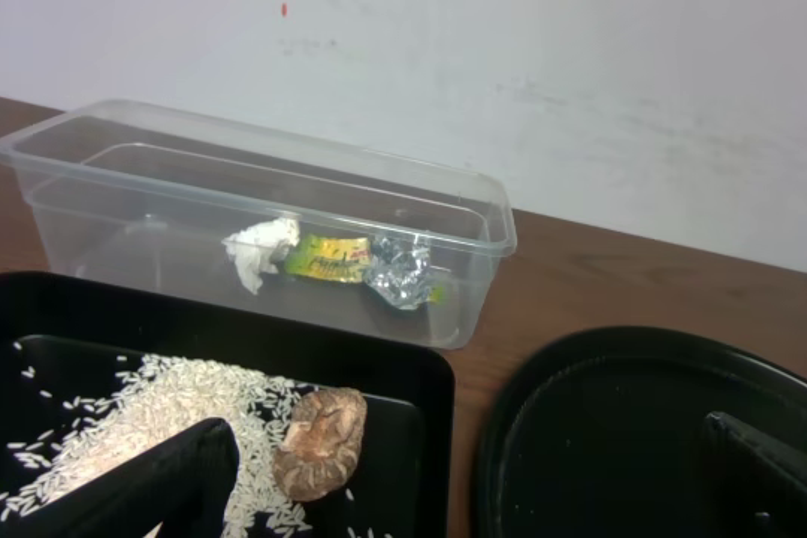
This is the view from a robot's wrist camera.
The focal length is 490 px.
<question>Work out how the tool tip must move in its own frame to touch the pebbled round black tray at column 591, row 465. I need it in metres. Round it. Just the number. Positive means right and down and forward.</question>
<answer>+0.08, +0.17, +0.15</answer>
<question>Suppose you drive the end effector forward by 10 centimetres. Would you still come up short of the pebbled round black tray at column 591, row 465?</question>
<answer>yes</answer>
